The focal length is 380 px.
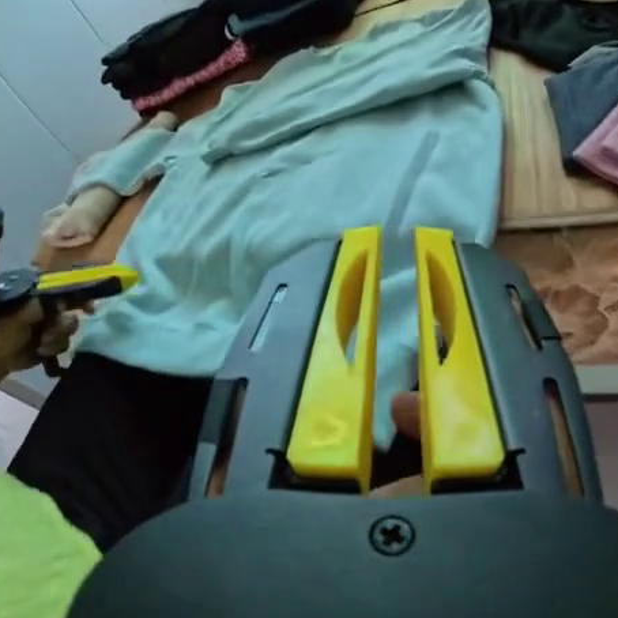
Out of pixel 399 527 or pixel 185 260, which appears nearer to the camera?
pixel 399 527

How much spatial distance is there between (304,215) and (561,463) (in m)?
0.321

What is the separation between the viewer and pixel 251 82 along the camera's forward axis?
2.189 ft

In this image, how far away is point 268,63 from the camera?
753 mm

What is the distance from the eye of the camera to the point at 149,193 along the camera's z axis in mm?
673

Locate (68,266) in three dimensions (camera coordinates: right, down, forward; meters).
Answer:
(-0.514, -0.071, 0.743)

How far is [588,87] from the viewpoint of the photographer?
22.2 cm

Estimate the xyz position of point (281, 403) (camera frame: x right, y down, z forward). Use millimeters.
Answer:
(-6, 18, 75)

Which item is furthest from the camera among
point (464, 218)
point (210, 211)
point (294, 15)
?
point (294, 15)

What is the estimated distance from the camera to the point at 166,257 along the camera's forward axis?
465 millimetres

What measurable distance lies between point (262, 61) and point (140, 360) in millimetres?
745

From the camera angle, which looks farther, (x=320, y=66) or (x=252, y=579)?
(x=320, y=66)

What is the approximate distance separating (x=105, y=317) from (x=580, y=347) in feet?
1.618

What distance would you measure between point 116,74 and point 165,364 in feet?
3.317

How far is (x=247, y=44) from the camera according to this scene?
779 millimetres

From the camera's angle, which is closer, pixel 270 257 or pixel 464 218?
pixel 464 218

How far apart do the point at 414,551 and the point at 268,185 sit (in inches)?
16.29

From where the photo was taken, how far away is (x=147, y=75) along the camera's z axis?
92.7 cm

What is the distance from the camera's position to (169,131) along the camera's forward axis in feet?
2.555

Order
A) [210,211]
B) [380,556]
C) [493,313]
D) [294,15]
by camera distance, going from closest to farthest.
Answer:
[380,556], [493,313], [210,211], [294,15]

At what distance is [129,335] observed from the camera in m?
0.420

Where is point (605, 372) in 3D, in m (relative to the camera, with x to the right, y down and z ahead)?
(0.251, 0.065, 0.264)

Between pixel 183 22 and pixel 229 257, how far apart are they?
809mm
